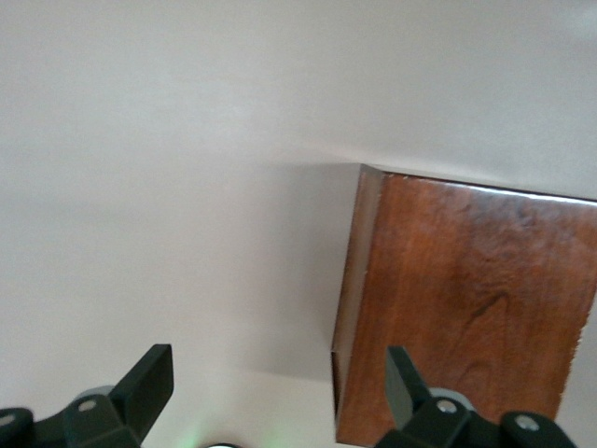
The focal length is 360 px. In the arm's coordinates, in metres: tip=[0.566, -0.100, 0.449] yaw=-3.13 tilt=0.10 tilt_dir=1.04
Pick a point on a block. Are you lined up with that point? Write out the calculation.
Block: pixel (471, 275)
Where the gripper would land: (309, 216)
Gap right in the picture ≈ 0.188 m
Gap up in the picture ≈ -0.038 m
Picture right, in the arm's axes = (cos(yaw), sin(yaw)) = (cos(-3.13), sin(-3.13)) = (-1.000, -0.012)
Picture up, in the arm's axes = (-sin(yaw), cos(yaw)) = (0.012, -1.000)
Move = gap right × picture right + gap up × picture up = 0.188 × (-1.000, -0.012) + (-0.038) × (0.012, -1.000) = (-0.188, 0.036) m
Target = tip + move = (0.566, -0.100) + (-0.188, 0.036) = (0.378, -0.064) m
Distance to move = √((-0.188)² + 0.036²) = 0.191 m
Lined up (within 0.02 m)? 0.191 ≥ 0.02, so no
